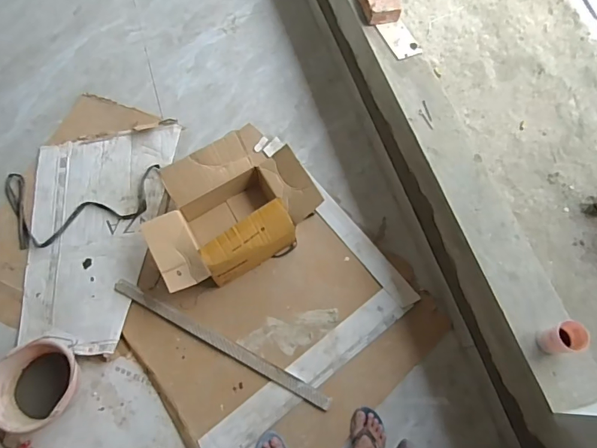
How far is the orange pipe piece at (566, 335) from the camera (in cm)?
99.2
